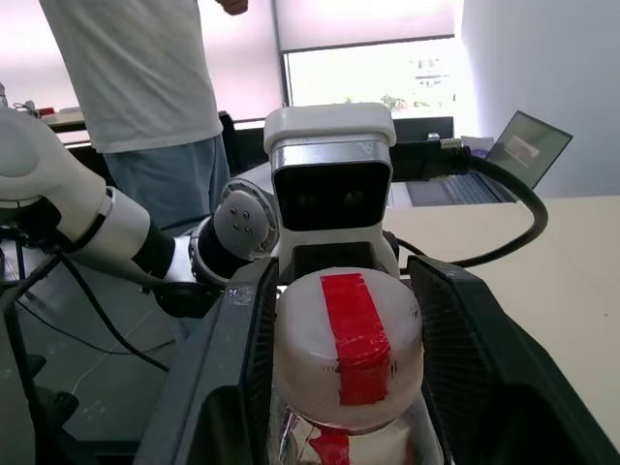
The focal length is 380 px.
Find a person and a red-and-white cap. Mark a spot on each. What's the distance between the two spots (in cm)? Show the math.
Person: at (145, 86), depth: about 93.6 cm
Red-and-white cap: at (347, 358), depth: about 7.9 cm
Gap across the image: about 55.8 cm
Depth gap = 93.6 - 7.9 = 85.7 cm
Straight-line distance = sqrt(gap across the image^2 + depth gap^2) = sqrt(55.8^2 + 85.7^2) = 102.3 cm
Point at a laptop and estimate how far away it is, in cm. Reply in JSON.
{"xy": [523, 145], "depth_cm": 107.6}
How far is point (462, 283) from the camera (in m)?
0.076
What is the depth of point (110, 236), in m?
0.301
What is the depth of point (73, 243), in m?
0.287
